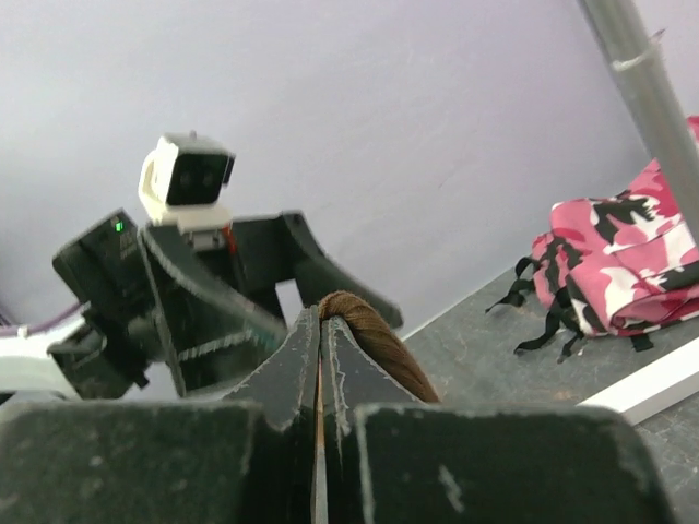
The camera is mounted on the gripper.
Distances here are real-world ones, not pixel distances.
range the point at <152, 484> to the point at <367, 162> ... 28.3 inches
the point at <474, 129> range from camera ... 28.8 inches
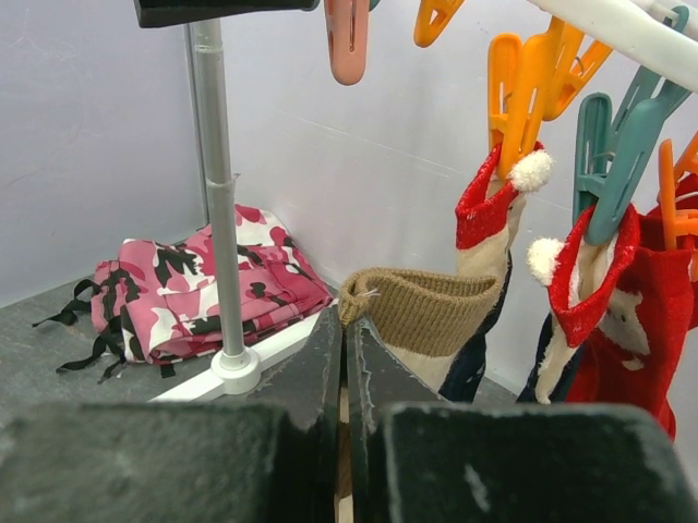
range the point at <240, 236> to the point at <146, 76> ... 11.8 inches
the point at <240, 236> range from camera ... 31.1 inches
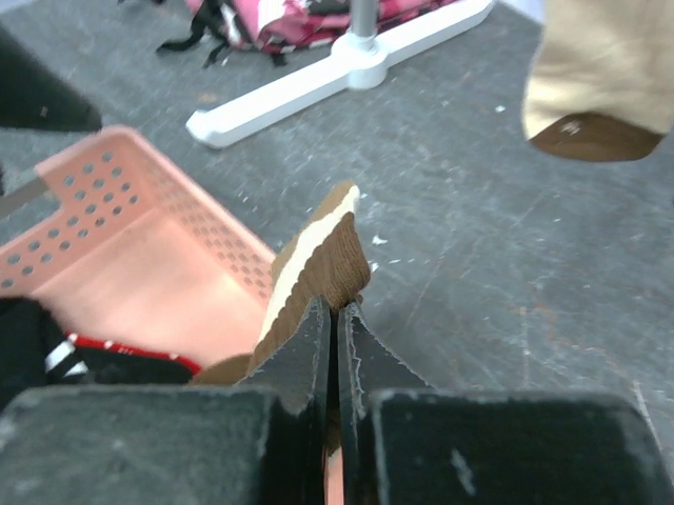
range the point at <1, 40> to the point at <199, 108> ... 9.3 inches
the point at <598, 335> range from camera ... 13.1 inches
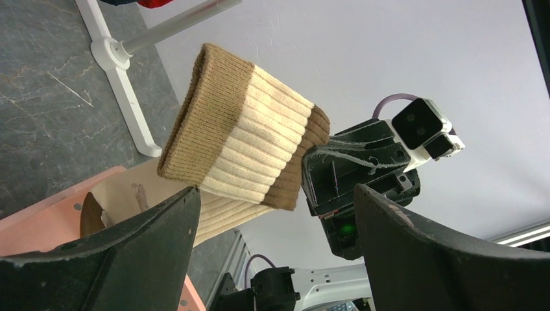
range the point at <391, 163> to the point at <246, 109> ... 6.3 inches
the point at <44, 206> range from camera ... 7.5 inches
